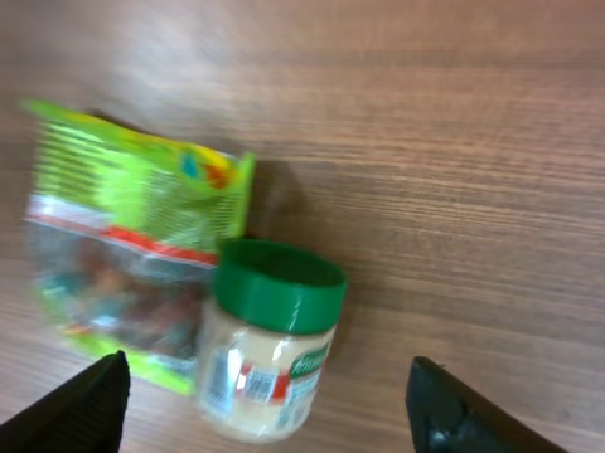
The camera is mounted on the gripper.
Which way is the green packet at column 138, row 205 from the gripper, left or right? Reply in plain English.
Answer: To reach the green packet, the hand has to go left.
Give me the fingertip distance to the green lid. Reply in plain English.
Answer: The separation between the fingertips and the green lid measures 8.3 centimeters.
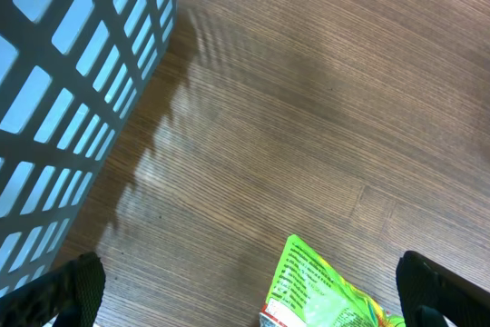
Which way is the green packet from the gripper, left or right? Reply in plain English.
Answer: To reach the green packet, the hand has to go right.
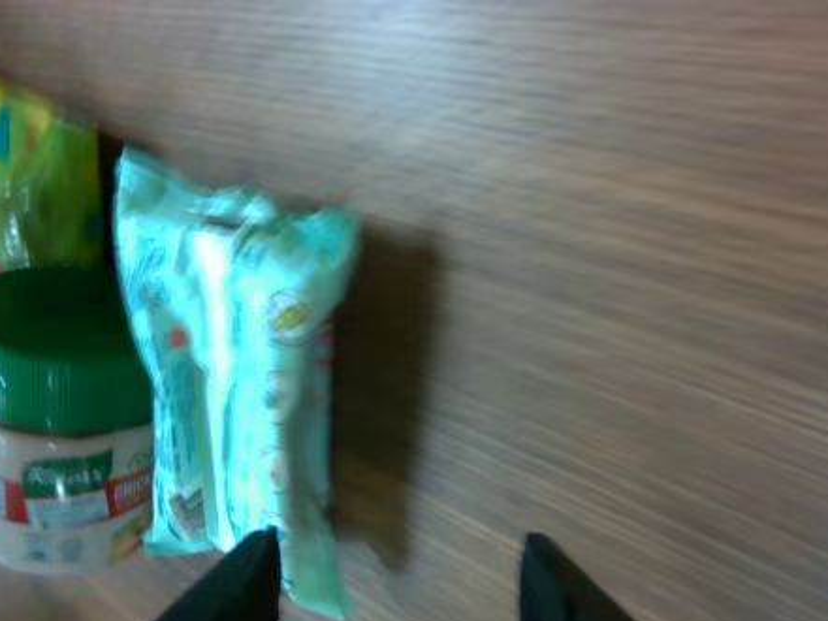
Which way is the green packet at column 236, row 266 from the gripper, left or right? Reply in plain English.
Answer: To reach the green packet at column 236, row 266, the hand has to go left.
